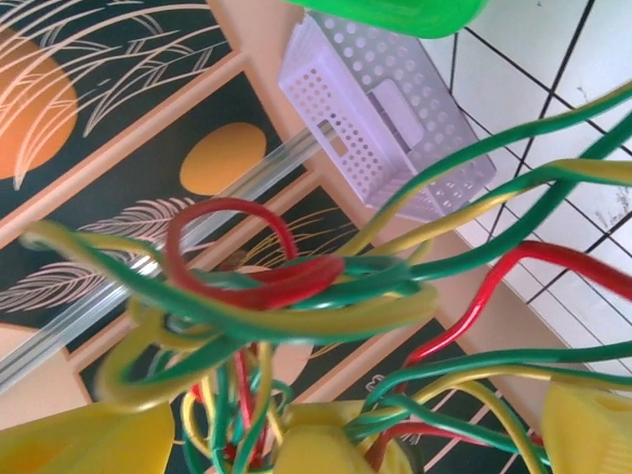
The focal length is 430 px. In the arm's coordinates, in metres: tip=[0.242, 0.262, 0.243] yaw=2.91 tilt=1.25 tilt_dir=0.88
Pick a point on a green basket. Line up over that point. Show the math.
Green basket: at (415, 11)
Where the gripper would land: right of the picture
Gap right in the picture: about -0.114 m
Gap up in the picture: about -0.111 m
Picture right, in the arm's axes = (cos(yaw), sin(yaw)) = (cos(2.91), sin(2.91)) = (-0.973, 0.230)
Picture up, in the arm's axes = (-sin(yaw), cos(yaw)) = (-0.230, -0.973)
Move = gap right * picture right + gap up * picture up = -0.114 * (-0.973, 0.230) + (-0.111) * (-0.230, -0.973) = (0.136, 0.082) m
New position = tip + move = (0.242, 0.262) + (0.136, 0.082) = (0.378, 0.344) m
Distance to move = sqrt(0.136^2 + 0.082^2) = 0.159 m
Lined up before the move (within 0.02 m)? 0.159 >= 0.02, so no
